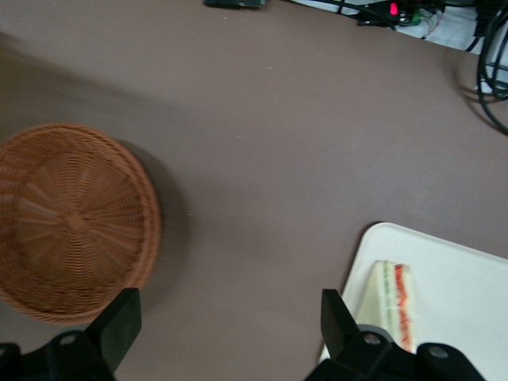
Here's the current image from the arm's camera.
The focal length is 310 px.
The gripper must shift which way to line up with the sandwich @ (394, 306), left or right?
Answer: Right
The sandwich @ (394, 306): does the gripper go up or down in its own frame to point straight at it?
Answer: Down
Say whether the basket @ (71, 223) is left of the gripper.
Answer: Yes
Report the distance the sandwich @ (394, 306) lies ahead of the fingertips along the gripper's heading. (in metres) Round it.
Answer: 0.23 metres
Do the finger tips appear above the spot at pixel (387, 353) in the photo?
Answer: Yes
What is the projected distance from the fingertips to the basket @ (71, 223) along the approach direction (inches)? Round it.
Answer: 12 inches
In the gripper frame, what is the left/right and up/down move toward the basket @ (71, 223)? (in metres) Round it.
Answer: Left: 0.28 metres, then down: 0.05 metres
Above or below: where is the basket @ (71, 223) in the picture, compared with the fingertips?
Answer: Above
